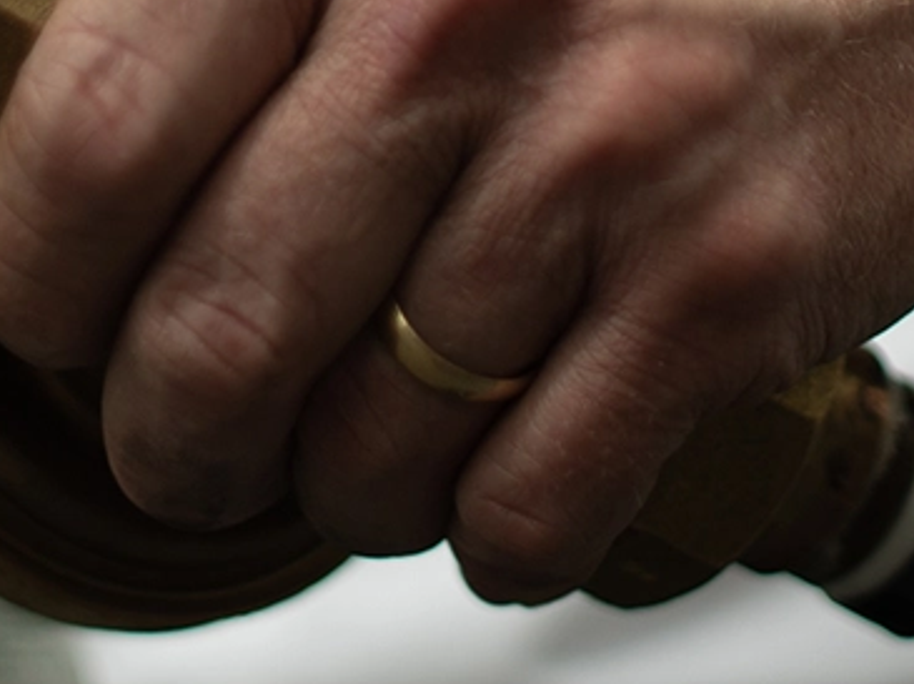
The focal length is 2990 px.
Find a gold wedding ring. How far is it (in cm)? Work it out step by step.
Pixel: (439, 364)
Endpoints: (376, 324), (509, 399)
Span in the image = sqrt((509 - 376)^2 + (399 - 324)^2) = 153 px
Physical span ≈ 1.3 cm
Distance = focal length * physical span / span in the image = 2990 * 1.3 / 153 = 25.4 cm
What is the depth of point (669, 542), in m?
0.274
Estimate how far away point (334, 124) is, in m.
0.247
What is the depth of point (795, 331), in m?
0.260
